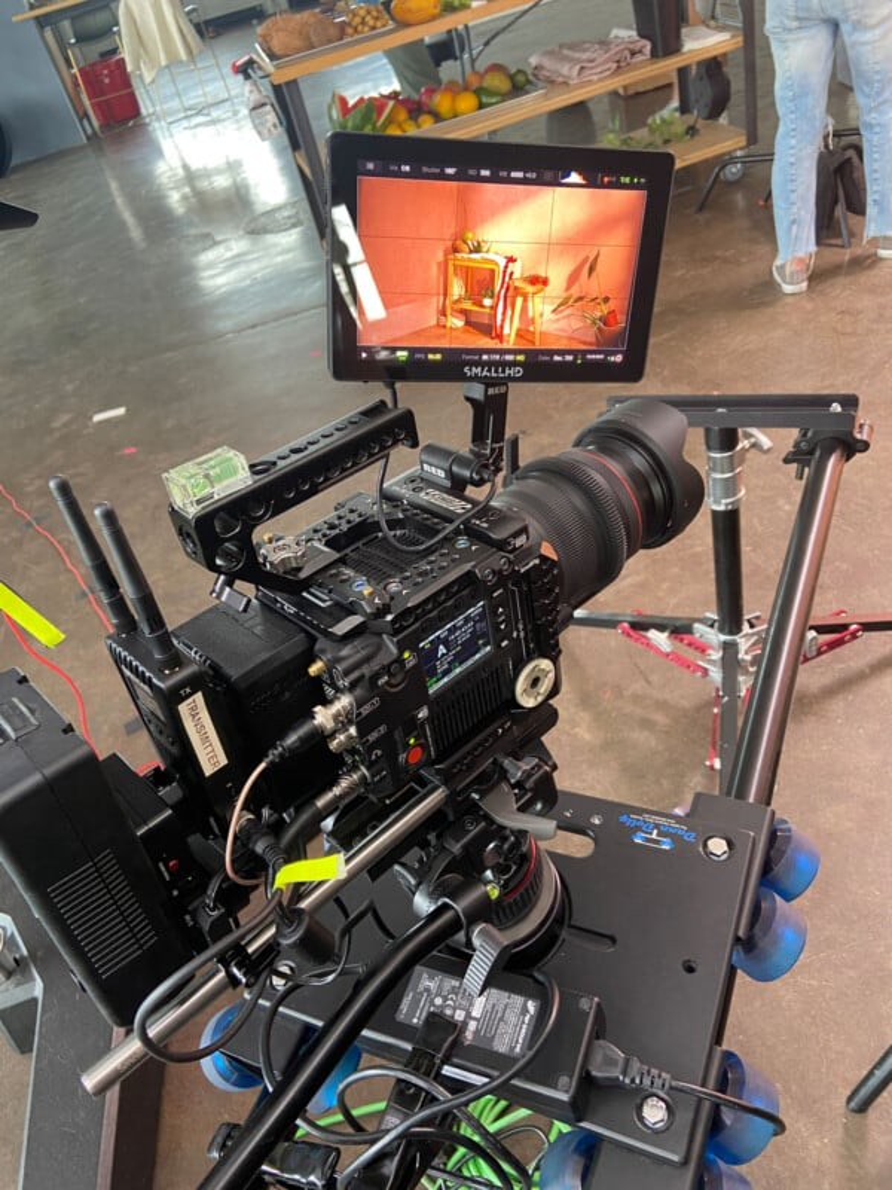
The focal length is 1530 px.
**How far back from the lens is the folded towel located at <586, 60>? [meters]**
4.25 m.

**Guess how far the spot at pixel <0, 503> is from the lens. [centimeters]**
389 cm.

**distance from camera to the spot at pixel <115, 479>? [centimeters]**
384 cm.

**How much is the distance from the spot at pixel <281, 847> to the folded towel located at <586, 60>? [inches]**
132 in.

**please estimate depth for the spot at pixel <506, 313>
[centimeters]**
184 cm.

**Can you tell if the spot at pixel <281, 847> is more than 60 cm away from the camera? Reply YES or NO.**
YES.

